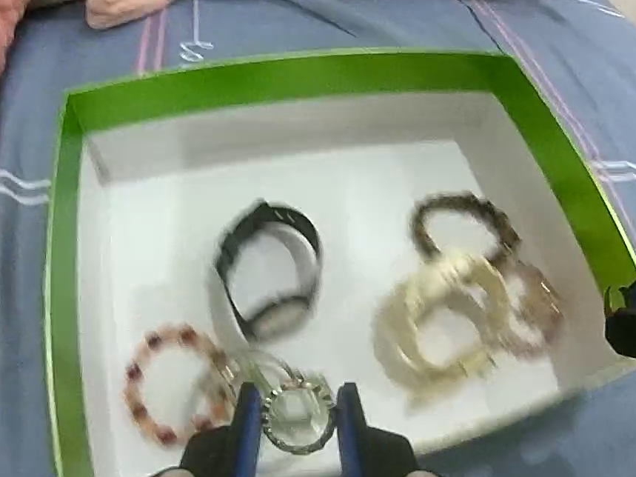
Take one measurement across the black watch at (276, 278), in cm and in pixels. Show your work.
Actual size ≈ 6.9 cm
Edge pixels: (250, 210), (296, 327)
Size in the image = √((296 − 250)² + (327 − 210)²) = 126 px
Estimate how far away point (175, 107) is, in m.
0.239
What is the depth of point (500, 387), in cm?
23.2
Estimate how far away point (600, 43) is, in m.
0.408
